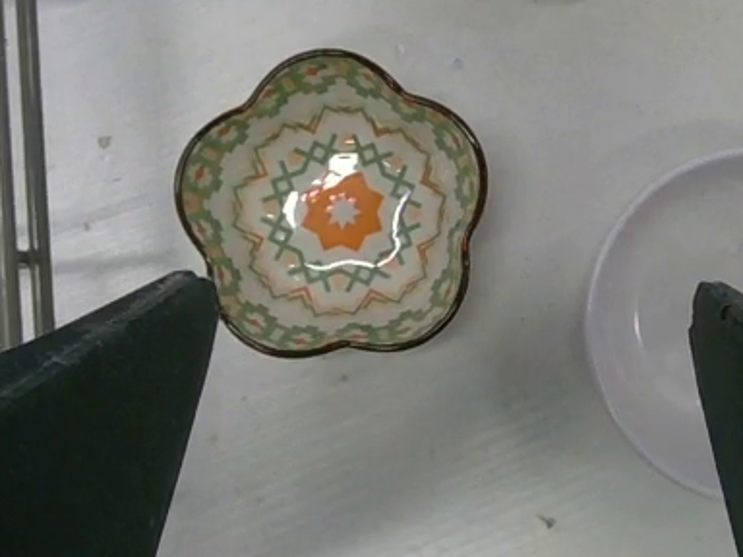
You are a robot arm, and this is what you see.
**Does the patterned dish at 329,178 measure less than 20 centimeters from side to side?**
Yes

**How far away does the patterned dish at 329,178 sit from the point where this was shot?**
30.2 centimeters

